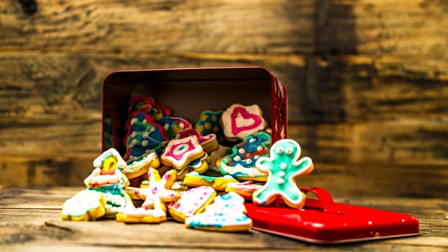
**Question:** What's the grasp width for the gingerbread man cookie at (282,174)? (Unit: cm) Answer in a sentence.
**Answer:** The gingerbread man cookie at (282,174) is approximately 6.3 centimetres in width.

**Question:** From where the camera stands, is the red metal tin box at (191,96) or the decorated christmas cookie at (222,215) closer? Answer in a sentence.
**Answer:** Comparing the red metal tin box at (191,96) and the decorated christmas cookie at (222,215), the smaller distance from the camera belongs to the decorated christmas cookie.

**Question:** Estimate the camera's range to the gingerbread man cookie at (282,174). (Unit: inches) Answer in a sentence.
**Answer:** From the lens, the gingerbread man cookie at (282,174) is about 36.0 inches away.

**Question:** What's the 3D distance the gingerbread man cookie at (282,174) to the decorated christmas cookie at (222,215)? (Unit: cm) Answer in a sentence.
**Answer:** The decorated christmas cookie at (222,215) lies at a distance from the gingerbread man cookie at (282,174) of about 10.1 centimetres.

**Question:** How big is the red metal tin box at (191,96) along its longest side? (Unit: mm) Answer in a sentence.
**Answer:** Judging from the image, the red metal tin box at (191,96) is about 265 millimetres long.

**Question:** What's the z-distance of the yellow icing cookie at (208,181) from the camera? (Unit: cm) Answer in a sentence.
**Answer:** In camera coordinates, the yellow icing cookie at (208,181) has a depth of 96.1 centimetres.

